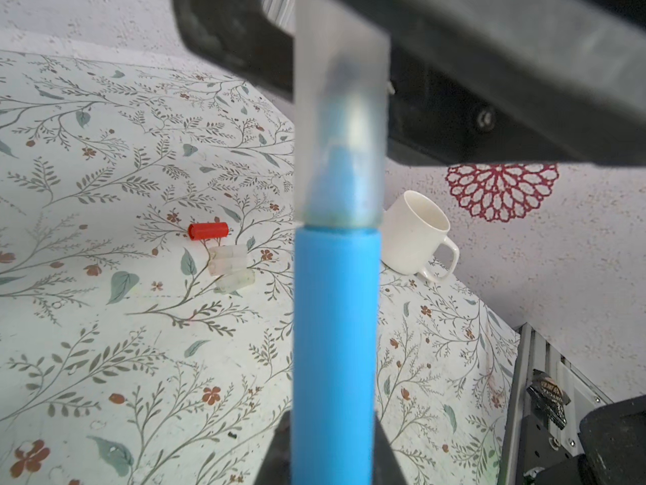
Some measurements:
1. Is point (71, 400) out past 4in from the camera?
Yes
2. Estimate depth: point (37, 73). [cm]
It's roughly 41.6cm from the lens.
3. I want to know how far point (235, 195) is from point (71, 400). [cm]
The distance is about 27.0cm.
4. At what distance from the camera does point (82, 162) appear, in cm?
35.8cm, roughly.
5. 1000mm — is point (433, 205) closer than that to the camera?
Yes
